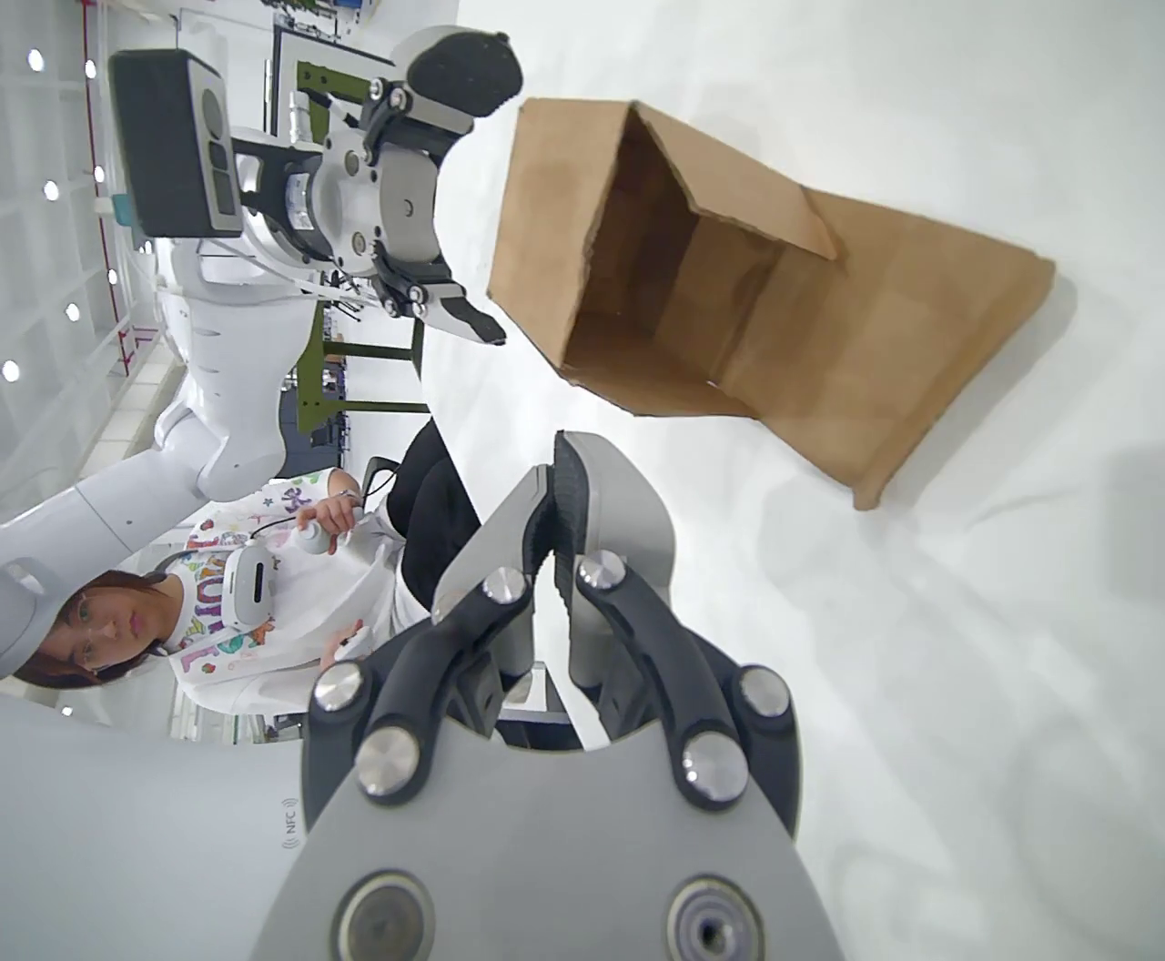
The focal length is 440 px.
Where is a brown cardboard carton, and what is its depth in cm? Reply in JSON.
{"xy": [665, 268], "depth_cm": 21.0}
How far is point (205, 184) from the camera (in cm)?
15.8
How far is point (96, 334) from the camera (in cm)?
469.3
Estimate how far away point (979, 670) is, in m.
0.114
